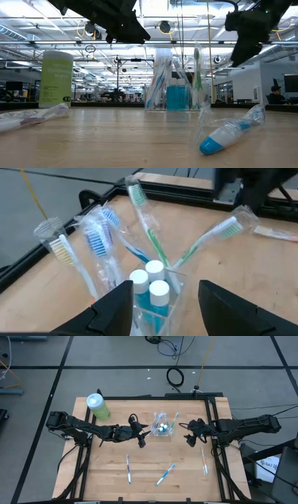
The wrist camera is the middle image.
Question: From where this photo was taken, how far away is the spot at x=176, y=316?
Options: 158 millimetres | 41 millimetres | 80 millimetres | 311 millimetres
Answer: 311 millimetres

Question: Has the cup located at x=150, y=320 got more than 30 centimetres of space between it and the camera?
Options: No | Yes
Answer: No

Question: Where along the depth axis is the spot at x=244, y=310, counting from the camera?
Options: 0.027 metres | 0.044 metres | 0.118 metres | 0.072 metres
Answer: 0.072 metres

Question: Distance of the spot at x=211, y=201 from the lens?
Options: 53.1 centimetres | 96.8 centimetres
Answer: 53.1 centimetres

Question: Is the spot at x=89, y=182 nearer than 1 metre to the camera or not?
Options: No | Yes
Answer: No

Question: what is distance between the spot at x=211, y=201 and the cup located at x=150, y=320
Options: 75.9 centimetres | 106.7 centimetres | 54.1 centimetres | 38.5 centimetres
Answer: 38.5 centimetres

